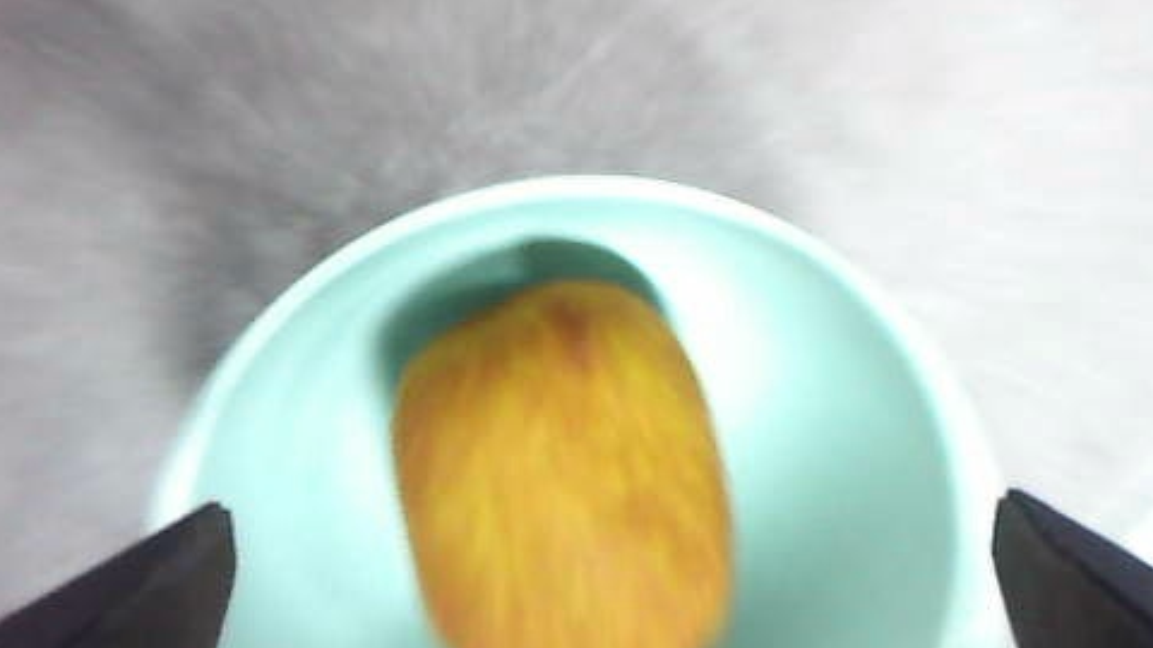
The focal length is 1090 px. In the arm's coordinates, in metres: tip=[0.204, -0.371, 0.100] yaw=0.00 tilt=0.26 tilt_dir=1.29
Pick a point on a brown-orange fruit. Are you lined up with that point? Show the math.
Brown-orange fruit: pixel (560, 474)
Where the gripper would land: (603, 427)
Error right in the picture ≈ -0.007 m
Error up in the picture ≈ -0.007 m
Picture right, in the arm's axes = (cos(yaw), sin(yaw)) = (cos(0.00), sin(0.00)) = (1.000, 0.000)
Picture up, in the arm's axes = (-sin(yaw), cos(yaw)) = (0.000, 1.000)
Move = error right × picture right + error up × picture up = -0.007 × (1.000, 0.000) + (-0.007) × (0.000, 1.000) = (-0.007, -0.007) m
Target = tip + move = (0.204, -0.371) + (-0.007, -0.007) = (0.197, -0.378) m
Length of the move = √((-0.007)² + (-0.007)²) = 0.010 m
Lined up (within 0.02 m)? 0.010 < 0.02, so yes
